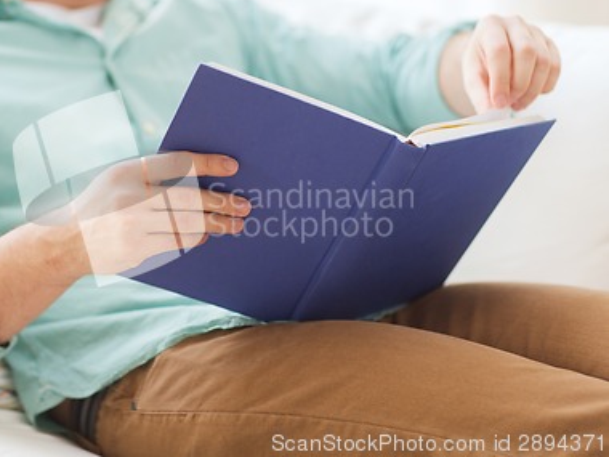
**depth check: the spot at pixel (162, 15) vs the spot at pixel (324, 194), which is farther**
spot at pixel (162, 15)

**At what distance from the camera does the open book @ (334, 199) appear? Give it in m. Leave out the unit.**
1.40

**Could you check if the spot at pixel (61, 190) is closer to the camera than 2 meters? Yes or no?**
Yes

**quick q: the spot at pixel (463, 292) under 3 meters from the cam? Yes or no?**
Yes

